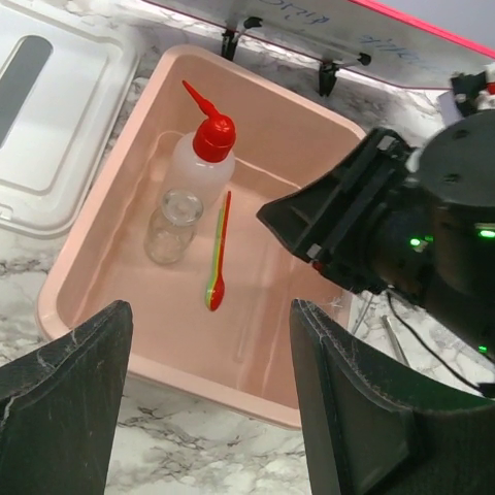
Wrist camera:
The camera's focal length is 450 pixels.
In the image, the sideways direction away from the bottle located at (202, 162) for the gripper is right.
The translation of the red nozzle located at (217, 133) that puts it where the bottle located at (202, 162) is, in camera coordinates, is 1 inch left, 1 inch down and 1 inch forward.
